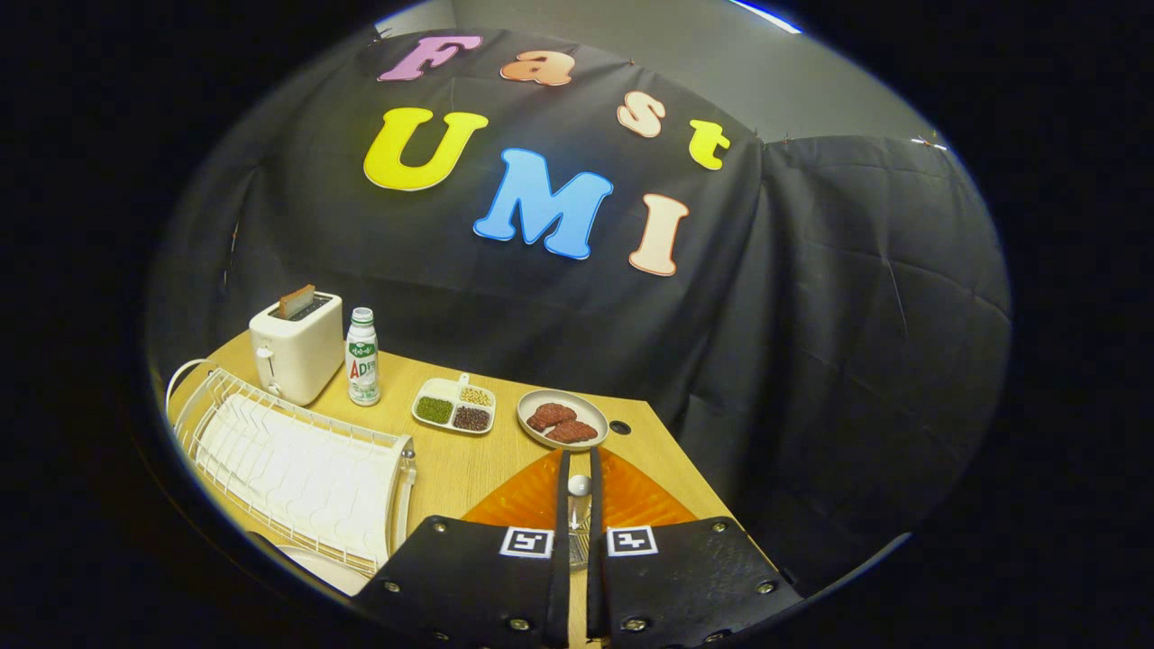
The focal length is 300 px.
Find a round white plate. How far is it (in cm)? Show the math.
Location: (535, 397)
Edges: (517, 409), (607, 431)
Size in pixels = sqrt((607 - 517)^2 + (431 - 409)^2) = 93 px
True size ≈ 19.5 cm
Distance = focal length * true size / size in pixels = 300 * 19.5 / 93 = 62.9 cm
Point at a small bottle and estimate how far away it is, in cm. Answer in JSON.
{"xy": [362, 334], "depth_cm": 36.3}
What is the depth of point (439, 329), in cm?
76.4
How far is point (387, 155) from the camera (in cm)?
50.0
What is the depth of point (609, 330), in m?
0.94
